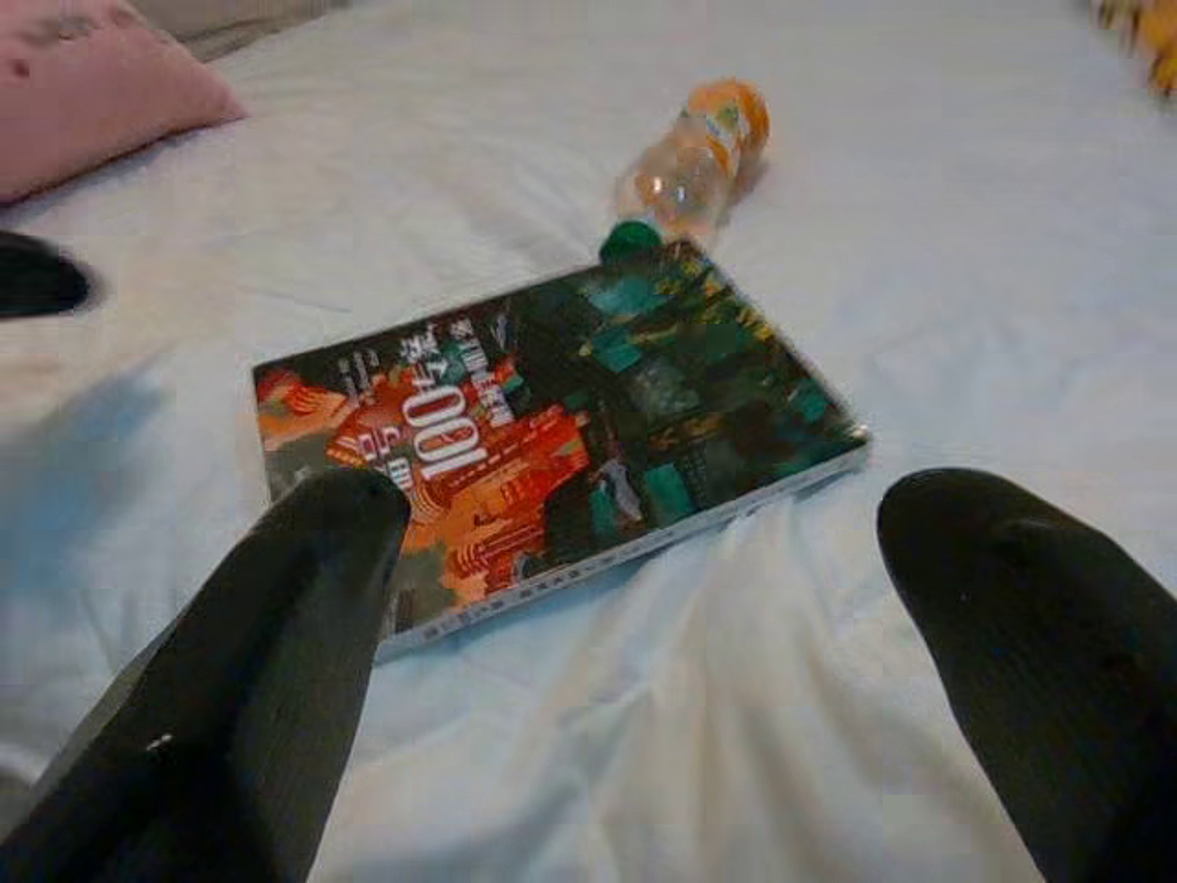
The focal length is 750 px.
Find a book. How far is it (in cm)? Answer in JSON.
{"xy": [565, 424], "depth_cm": 28.4}
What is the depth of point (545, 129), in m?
0.53
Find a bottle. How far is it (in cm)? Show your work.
Position in the image: (672, 197)
Edges: (643, 154), (727, 200)
Size in pixels = √((727 − 643)² + (200 − 154)²) = 96 px
Real size ≈ 5.8 cm
Distance = focal length × real size ÷ size in pixels = 750 × 5.8 ÷ 96 = 45.3 cm
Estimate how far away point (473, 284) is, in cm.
37.3
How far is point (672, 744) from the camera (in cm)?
21.4
